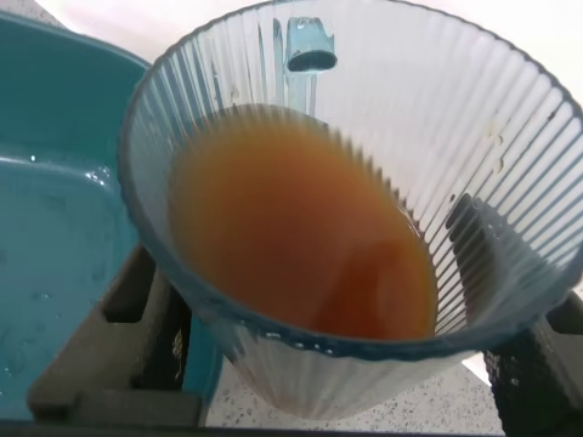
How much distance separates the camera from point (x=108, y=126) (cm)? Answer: 22.8 cm
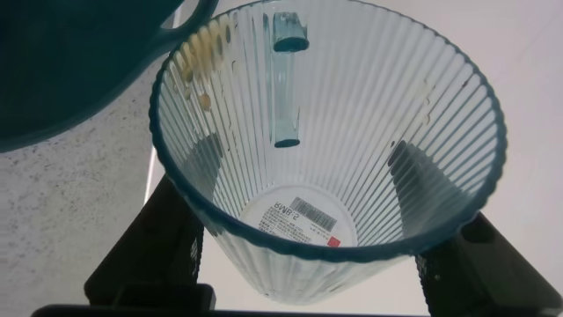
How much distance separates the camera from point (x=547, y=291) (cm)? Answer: 6.7 cm
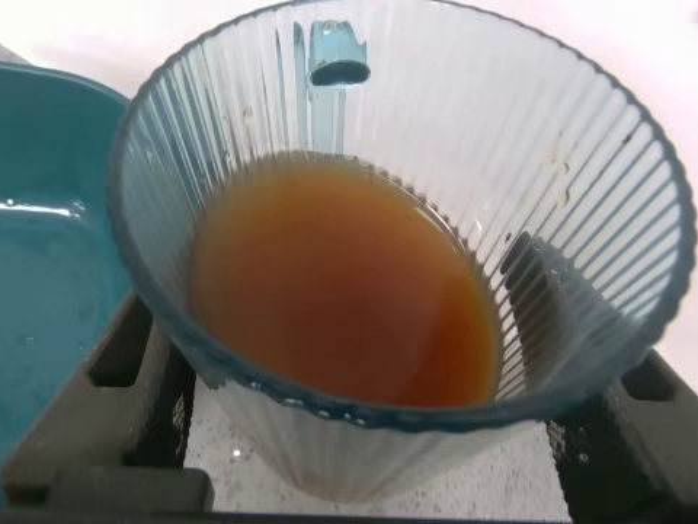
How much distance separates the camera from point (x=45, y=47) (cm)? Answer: 30.4 cm
